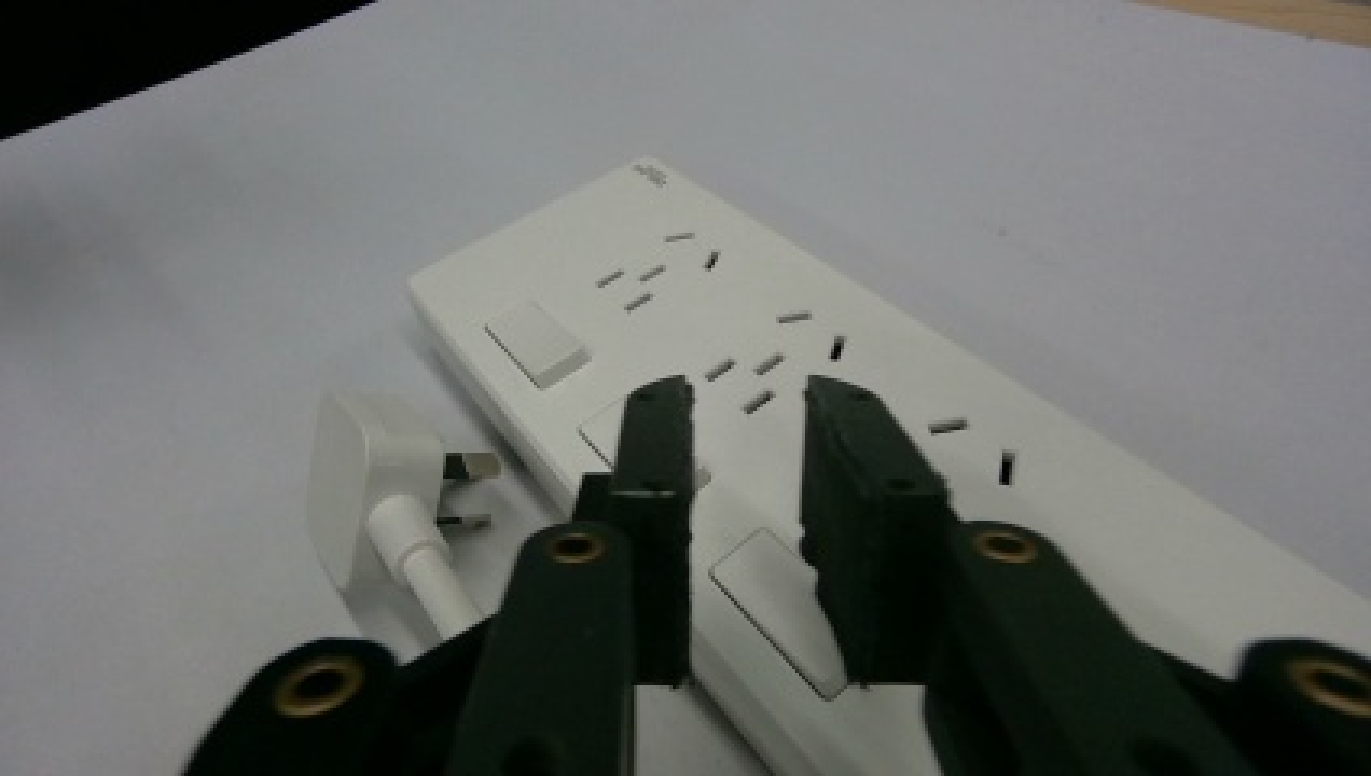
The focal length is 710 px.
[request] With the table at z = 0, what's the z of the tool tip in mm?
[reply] ~50 mm.
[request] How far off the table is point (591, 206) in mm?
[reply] ~24 mm.
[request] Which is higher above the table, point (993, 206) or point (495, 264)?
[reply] Point (495, 264).
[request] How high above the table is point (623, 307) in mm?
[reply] ~24 mm.
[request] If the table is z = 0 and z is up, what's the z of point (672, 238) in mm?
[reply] ~24 mm.
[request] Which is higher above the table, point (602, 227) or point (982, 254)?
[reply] Point (602, 227).
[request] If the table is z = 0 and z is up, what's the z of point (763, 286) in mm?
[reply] ~25 mm.
